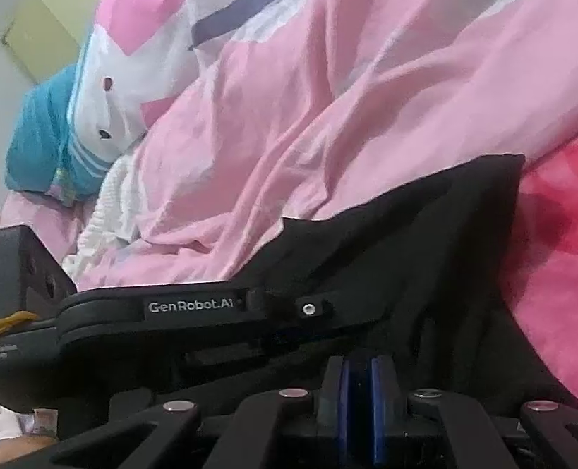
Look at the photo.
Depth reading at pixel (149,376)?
23.1 cm.
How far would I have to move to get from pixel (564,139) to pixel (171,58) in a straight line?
57.1 cm.
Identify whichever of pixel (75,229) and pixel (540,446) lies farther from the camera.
Pixel (75,229).
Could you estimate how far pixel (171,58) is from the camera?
69.5 cm.
